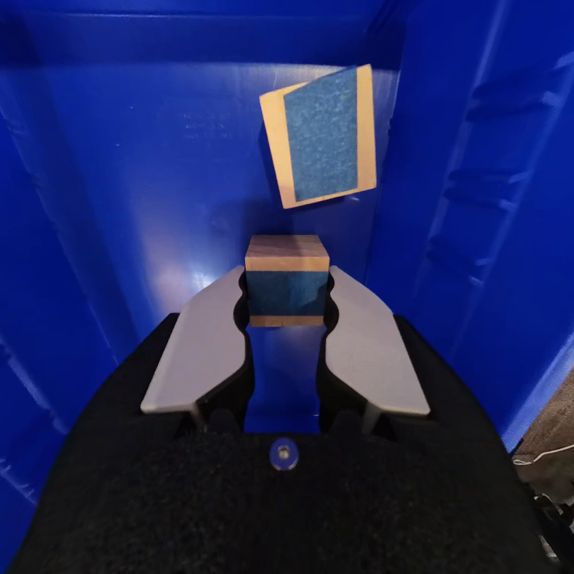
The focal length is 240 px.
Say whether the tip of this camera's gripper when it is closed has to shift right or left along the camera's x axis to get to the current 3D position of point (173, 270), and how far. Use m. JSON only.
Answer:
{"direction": "left", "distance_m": 0.071}

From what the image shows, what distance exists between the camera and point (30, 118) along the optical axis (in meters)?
0.114

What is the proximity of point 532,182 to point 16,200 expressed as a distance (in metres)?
0.201

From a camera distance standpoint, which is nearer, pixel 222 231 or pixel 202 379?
pixel 202 379

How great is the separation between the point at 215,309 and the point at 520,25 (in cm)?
12.0

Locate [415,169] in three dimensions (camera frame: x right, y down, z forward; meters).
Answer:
(0.056, -0.051, 0.105)

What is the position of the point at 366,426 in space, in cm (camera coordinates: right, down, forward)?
(2.1, 3.8, 6.5)

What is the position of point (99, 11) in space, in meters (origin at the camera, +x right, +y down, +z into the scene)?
(-0.075, -0.111, 0.097)

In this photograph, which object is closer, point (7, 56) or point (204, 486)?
point (204, 486)

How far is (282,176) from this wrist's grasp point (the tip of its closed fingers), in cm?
6.0

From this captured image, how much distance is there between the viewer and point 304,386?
207mm

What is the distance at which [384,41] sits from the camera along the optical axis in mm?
105

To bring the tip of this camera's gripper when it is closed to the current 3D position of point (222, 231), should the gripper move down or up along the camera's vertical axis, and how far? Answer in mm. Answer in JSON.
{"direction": "up", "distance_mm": 23}

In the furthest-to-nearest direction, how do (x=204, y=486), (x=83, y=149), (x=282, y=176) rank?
1. (x=83, y=149)
2. (x=282, y=176)
3. (x=204, y=486)

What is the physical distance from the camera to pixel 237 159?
126 mm

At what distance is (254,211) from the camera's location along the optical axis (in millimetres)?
138

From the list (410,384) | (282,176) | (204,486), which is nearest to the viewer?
(204,486)

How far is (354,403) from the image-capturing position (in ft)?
0.215

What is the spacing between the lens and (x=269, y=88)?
0.111 m

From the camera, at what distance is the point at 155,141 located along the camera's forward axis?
0.120 metres

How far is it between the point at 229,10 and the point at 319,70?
42 mm

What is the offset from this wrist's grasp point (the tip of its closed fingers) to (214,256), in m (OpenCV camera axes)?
(-0.045, -0.009, 0.006)

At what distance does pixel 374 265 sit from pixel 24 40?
7.54 inches

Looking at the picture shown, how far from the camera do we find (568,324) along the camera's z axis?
0.057m

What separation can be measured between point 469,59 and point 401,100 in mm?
37

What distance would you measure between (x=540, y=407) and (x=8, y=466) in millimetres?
214

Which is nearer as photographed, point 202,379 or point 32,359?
point 202,379
